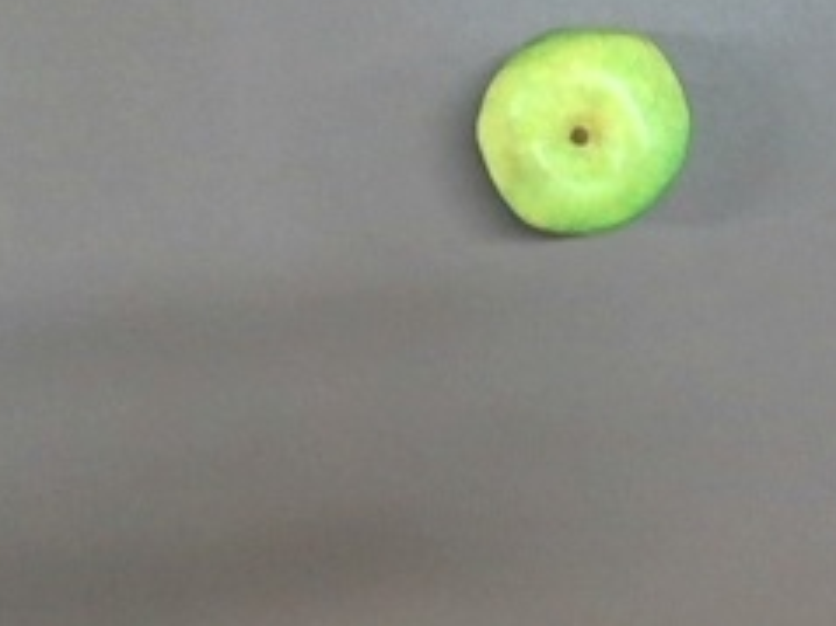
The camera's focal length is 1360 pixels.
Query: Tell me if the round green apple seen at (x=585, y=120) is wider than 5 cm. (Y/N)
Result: Y
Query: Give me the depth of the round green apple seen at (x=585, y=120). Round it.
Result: Looks like 49 cm.
